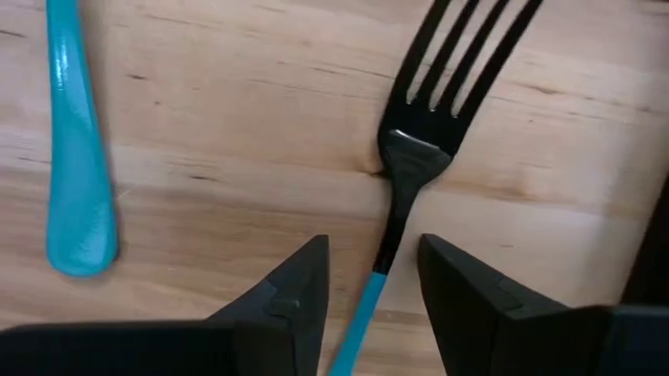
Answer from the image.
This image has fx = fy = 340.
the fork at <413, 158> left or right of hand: right
